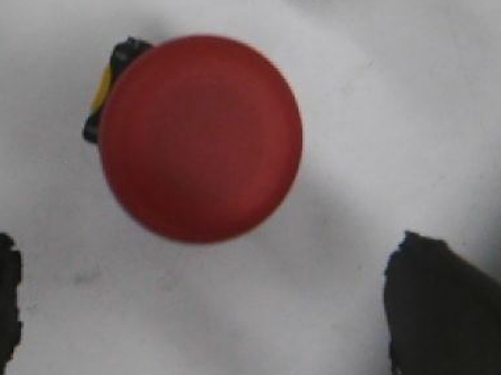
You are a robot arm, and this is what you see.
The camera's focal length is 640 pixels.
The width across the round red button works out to four centimetres.
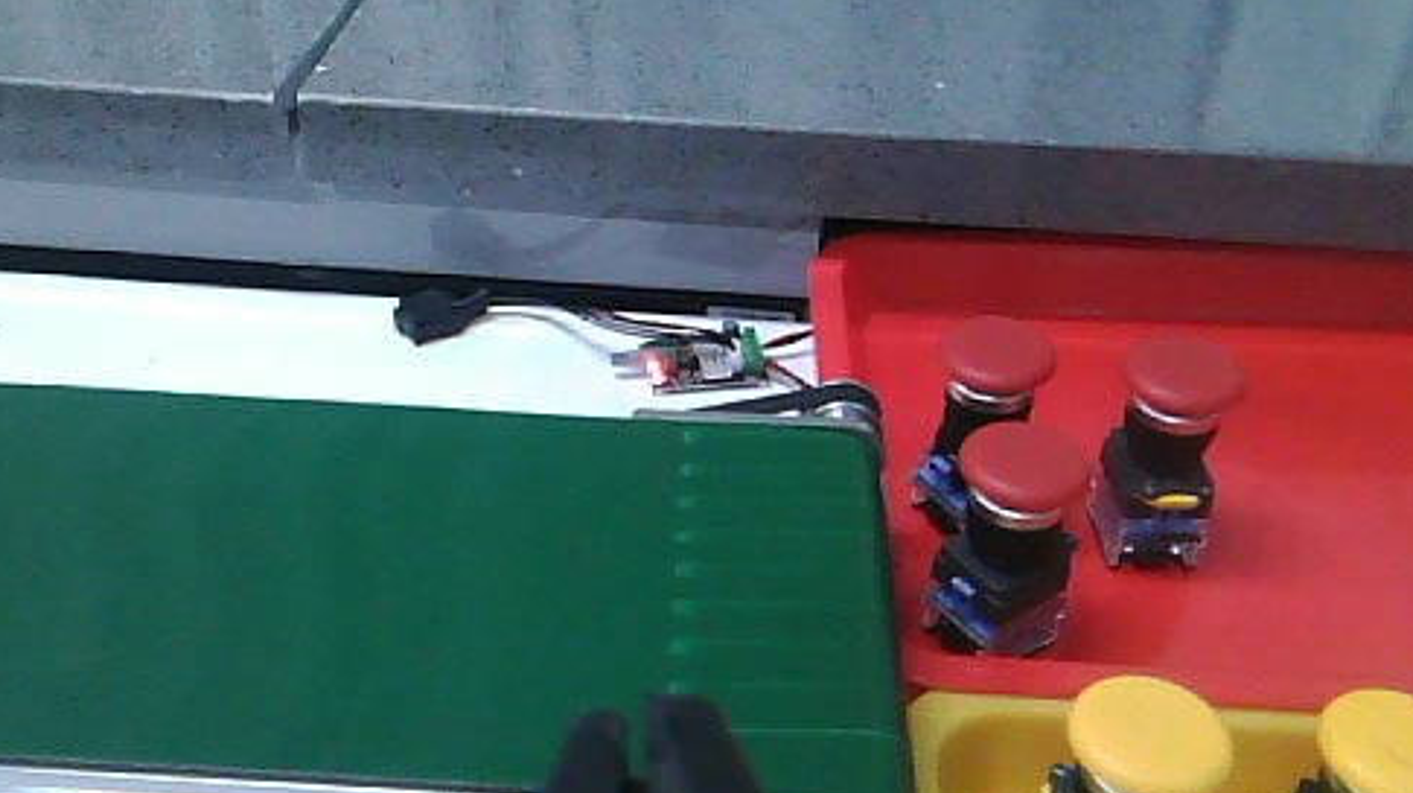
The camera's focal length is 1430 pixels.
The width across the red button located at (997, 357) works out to three centimetres.
